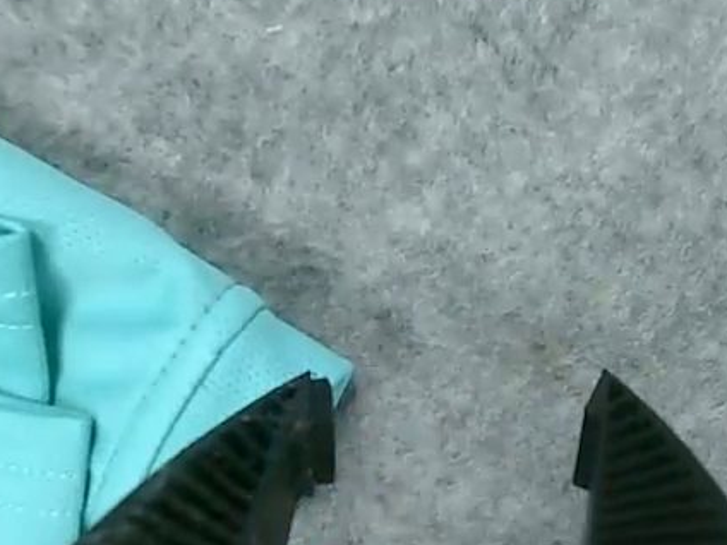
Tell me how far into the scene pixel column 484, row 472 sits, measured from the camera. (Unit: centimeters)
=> Maybe 17.0 centimeters.
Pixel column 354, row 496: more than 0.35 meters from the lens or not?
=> no
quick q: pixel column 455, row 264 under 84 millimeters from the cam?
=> no
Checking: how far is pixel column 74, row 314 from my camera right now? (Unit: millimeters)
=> That's 137 millimeters.
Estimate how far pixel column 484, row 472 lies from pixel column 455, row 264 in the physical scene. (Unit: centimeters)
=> Best guess: 4.8 centimeters.
